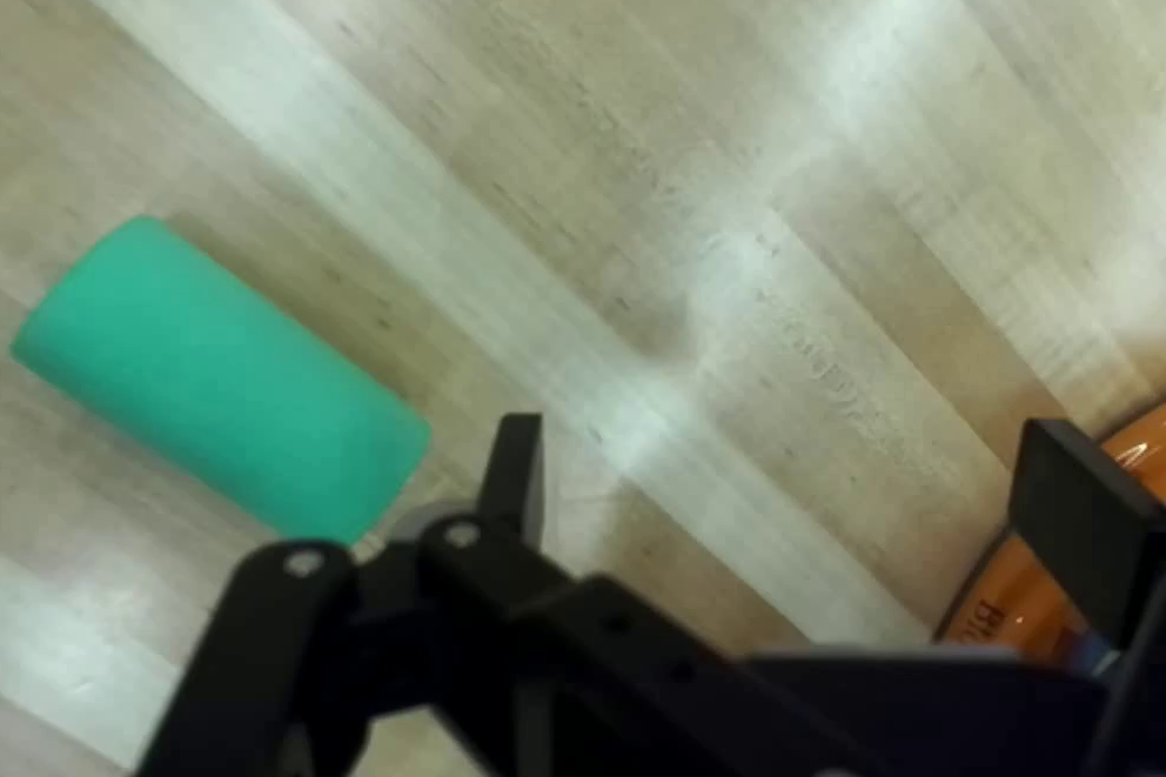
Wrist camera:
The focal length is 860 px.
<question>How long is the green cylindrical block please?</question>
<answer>About 2.9 in</answer>
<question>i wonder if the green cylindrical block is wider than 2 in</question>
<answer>No</answer>
